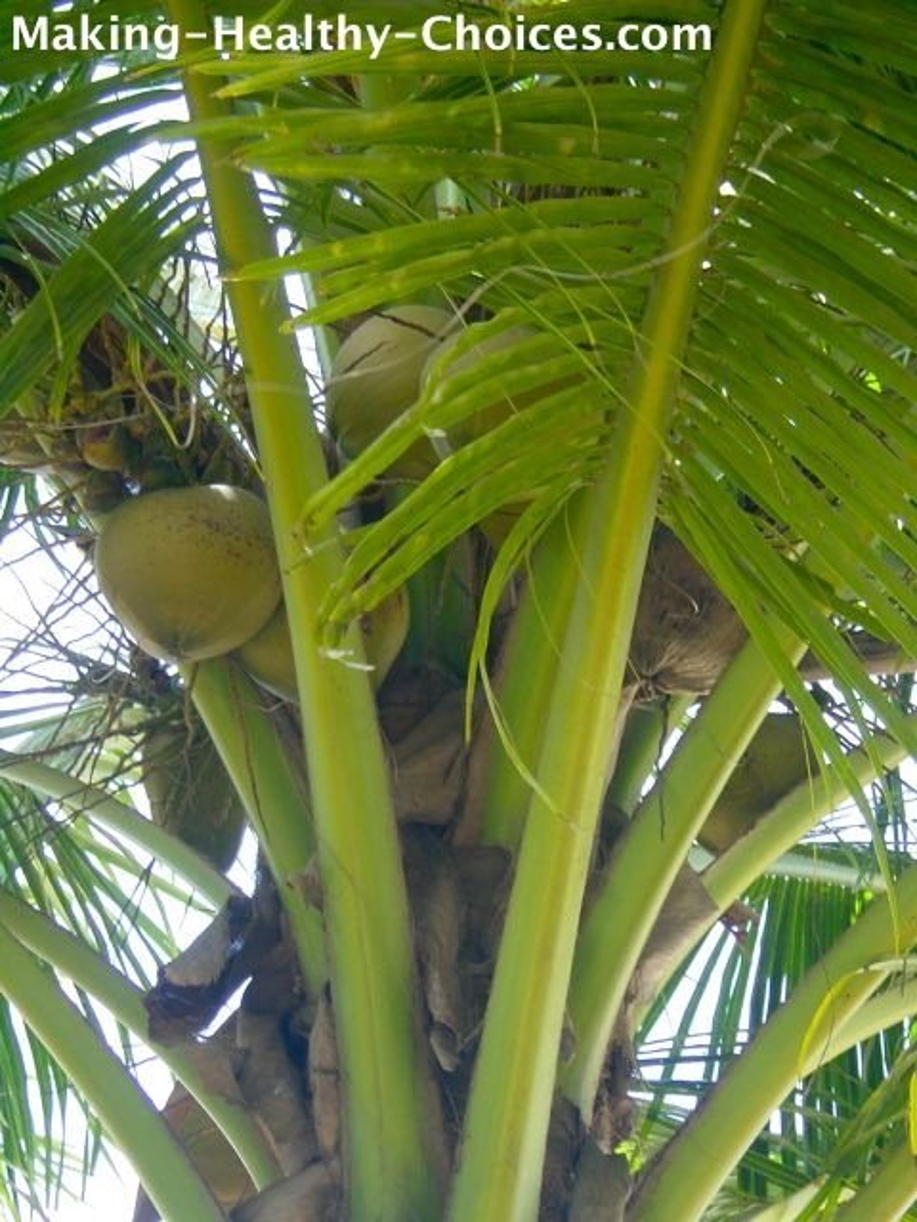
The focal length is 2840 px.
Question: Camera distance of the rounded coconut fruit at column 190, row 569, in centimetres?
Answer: 312

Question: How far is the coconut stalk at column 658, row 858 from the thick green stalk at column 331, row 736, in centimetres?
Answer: 43

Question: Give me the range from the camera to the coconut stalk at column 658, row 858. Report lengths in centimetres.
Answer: 323

